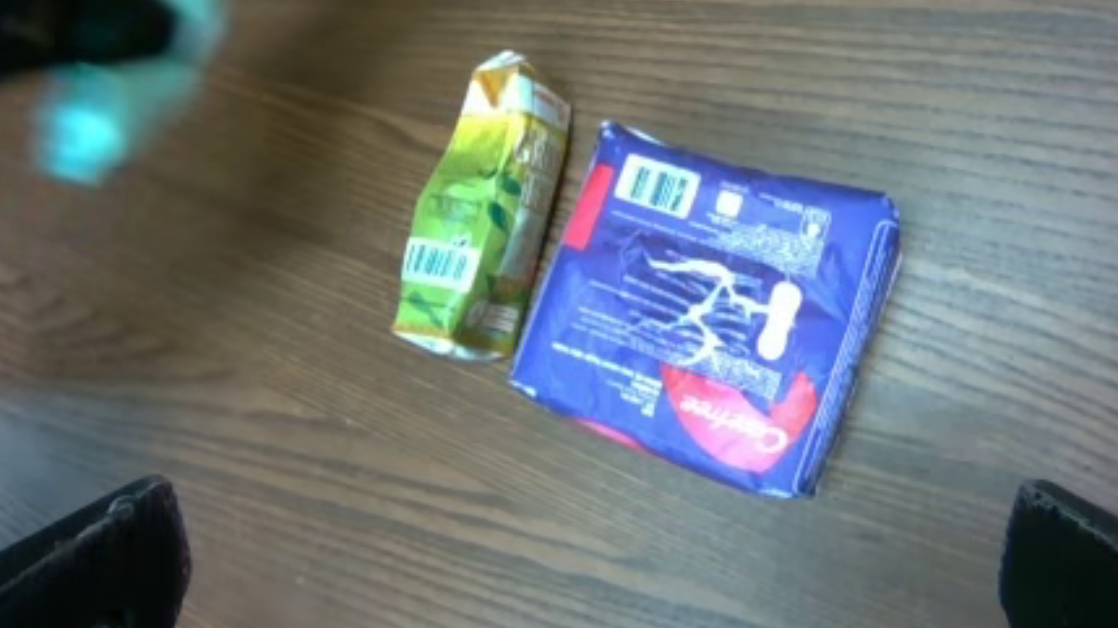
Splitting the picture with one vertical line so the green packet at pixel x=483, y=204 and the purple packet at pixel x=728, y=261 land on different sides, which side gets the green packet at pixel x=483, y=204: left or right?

left

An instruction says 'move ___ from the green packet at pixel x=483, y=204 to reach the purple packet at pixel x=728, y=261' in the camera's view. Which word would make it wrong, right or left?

left

